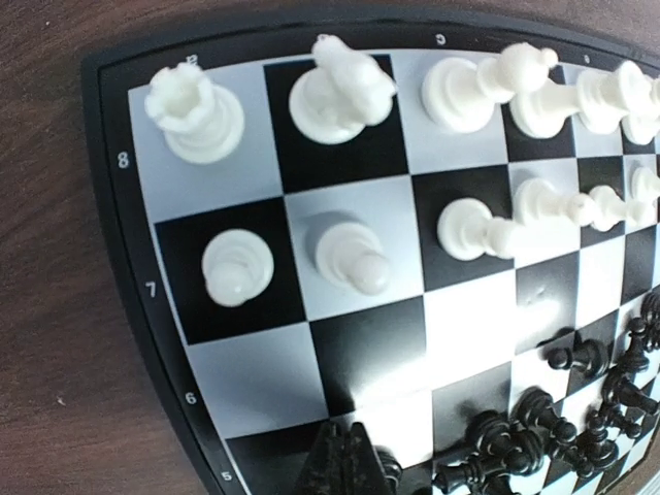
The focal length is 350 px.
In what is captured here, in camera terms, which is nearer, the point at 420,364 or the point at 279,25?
the point at 279,25

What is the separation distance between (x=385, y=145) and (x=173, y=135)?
4.9 cm

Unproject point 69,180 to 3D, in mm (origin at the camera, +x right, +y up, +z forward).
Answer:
(-80, 23, 80)

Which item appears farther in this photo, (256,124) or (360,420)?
(360,420)

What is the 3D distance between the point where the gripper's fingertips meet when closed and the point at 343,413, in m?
0.008

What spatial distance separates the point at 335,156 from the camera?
8.0 centimetres

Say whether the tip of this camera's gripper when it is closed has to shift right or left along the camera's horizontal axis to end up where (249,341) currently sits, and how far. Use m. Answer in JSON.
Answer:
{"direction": "left", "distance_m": 0.024}

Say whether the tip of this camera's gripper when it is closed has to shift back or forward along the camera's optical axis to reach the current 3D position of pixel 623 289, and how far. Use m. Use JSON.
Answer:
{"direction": "forward", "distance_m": 0.020}

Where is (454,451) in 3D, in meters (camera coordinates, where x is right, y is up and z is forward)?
(0.041, -0.069, 0.107)

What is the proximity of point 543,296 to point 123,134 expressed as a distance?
13.1 centimetres

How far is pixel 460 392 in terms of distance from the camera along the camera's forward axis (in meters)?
0.102

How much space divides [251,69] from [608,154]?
123 mm

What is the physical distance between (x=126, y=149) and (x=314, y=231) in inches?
1.99

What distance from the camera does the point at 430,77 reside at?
77 mm

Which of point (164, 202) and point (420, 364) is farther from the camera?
point (420, 364)

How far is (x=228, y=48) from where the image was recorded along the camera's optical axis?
0.231 ft

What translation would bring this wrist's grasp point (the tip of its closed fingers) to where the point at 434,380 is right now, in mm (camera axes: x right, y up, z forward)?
(28, 16, 5)

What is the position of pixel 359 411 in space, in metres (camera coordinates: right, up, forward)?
(0.006, -0.045, 0.095)

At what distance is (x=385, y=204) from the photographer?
0.276ft

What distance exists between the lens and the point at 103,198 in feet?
0.231

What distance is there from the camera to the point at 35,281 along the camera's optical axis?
3.24 inches

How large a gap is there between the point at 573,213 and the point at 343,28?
0.257 feet

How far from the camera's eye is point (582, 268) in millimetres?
104

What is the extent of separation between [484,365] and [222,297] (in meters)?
0.082

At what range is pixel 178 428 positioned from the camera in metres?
0.086
